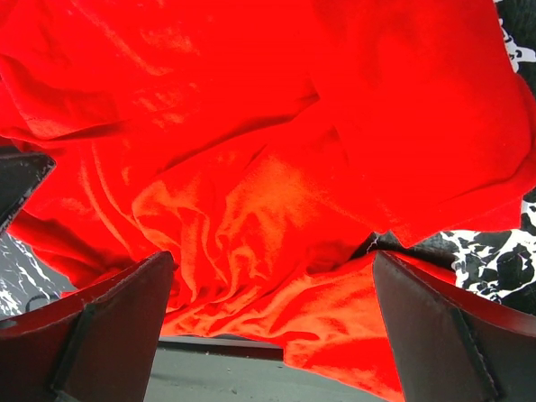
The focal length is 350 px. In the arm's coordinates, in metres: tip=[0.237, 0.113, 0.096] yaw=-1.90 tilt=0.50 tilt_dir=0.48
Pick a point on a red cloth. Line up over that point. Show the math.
Red cloth: pixel (239, 133)
Spot straight below the gripper: (317, 189)
Gap right in the picture: about -0.054 m
Gap up in the picture: about 0.025 m
Picture right, in the arm's axes = (cos(yaw), sin(yaw)) = (cos(-1.90), sin(-1.90)) = (-0.323, -0.946)
Picture up, in the arm's axes = (-sin(yaw), cos(yaw)) = (0.946, -0.323)
Move = gap right * picture right + gap up * picture up = -0.054 * (-0.323, -0.946) + 0.025 * (0.946, -0.323) = (0.041, 0.043) m
Target = tip + move = (0.237, 0.113) + (0.041, 0.043) = (0.278, 0.156) m
Length of the move = sqrt(0.041^2 + 0.043^2) = 0.059 m
Lined up to begin with (within 0.02 m)? 0.059 >= 0.02, so no
